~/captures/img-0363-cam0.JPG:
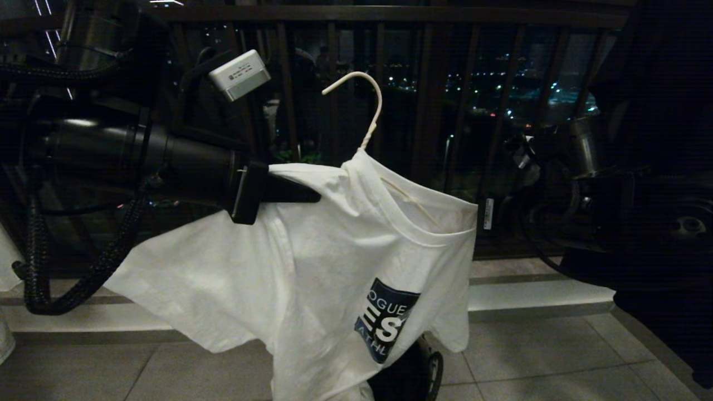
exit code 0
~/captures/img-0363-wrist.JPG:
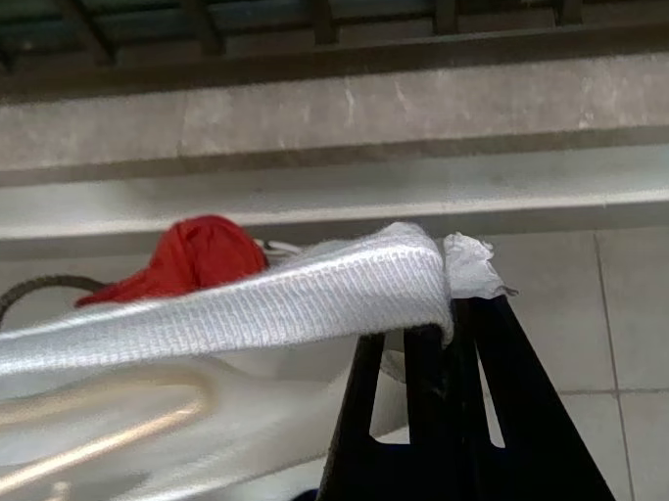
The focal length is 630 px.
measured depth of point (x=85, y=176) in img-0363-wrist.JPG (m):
0.789
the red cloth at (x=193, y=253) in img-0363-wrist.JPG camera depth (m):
0.556
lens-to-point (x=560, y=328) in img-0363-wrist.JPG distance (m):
0.853
